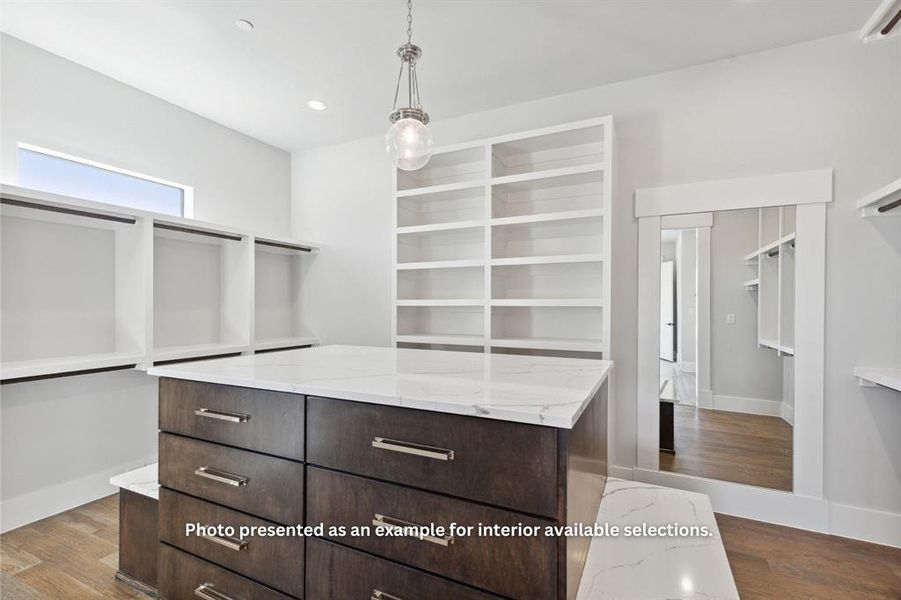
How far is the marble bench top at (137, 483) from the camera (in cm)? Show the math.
Endpoints: (109, 481), (158, 481)
Physical size ≈ 20.2 cm
Apparent size = 158 - 109 = 49 px
Focal length ≈ 420 px
Distance from the camera = focal length · physical size / apparent size = 420 · 20.2 / 49 = 173.1 cm
